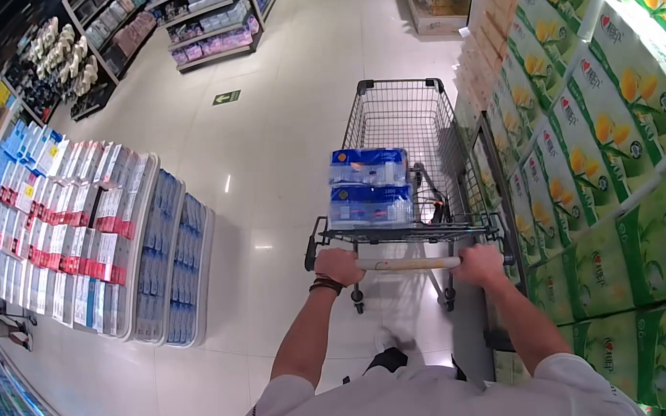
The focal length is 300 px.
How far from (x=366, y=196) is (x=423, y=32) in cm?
239.3

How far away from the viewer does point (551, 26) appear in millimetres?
499

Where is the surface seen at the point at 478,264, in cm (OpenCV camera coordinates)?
(31.8, 12.7, 58.9)

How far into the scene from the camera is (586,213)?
0.508 m

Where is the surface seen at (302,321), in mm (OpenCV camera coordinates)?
(-61, 211, 525)

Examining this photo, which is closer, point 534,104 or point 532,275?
point 534,104

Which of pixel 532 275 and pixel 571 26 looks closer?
pixel 571 26

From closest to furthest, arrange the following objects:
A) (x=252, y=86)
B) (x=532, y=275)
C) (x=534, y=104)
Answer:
(x=534, y=104) < (x=532, y=275) < (x=252, y=86)

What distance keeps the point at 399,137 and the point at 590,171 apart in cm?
92.0

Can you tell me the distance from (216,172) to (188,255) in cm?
73.6

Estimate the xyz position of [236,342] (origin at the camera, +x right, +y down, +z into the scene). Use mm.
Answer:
(-601, 796, 1576)

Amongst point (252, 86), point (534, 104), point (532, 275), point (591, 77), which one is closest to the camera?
point (591, 77)

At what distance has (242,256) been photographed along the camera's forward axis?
181.2 centimetres

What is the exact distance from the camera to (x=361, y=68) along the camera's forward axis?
7.724 ft

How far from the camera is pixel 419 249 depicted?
5.203ft

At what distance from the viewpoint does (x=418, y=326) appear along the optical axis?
1429 millimetres

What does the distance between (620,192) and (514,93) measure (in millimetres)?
564

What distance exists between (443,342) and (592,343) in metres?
1.018

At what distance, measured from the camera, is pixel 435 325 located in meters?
1.408

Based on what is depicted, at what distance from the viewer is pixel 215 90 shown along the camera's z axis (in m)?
2.506

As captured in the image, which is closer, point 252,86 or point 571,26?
point 571,26

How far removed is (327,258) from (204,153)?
6.288 ft

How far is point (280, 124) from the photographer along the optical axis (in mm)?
2237
